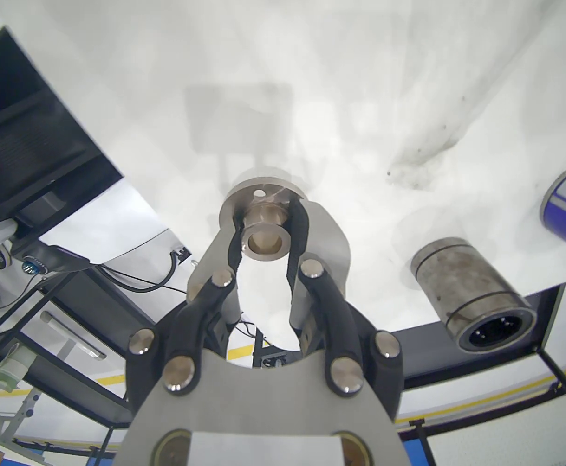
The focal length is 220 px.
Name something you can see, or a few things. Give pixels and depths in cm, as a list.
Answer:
- small flanged metal bushing [264, 226]: 12.1 cm
- cylinder [474, 290]: 14.4 cm

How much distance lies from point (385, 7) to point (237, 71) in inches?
3.40

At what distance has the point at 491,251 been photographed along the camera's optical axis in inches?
7.47

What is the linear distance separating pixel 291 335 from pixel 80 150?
56.9 cm

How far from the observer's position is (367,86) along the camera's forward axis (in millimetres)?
124

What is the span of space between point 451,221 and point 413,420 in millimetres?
2455

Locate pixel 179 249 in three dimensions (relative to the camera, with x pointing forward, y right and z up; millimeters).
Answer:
(925, -445, -69)

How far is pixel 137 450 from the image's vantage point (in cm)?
4.5

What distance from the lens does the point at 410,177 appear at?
0.155 m

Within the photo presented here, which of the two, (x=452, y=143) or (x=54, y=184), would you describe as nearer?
(x=452, y=143)

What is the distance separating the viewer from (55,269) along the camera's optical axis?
20.46 inches

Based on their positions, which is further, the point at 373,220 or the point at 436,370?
the point at 436,370

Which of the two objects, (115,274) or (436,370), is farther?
(115,274)

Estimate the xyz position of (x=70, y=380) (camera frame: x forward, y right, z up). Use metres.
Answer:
(0.777, -0.823, -0.581)

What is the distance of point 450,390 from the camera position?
67.20 inches

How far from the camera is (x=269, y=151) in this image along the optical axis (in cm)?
14.9

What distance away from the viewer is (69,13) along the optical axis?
10.2 centimetres

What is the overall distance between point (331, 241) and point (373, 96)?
0.095 m
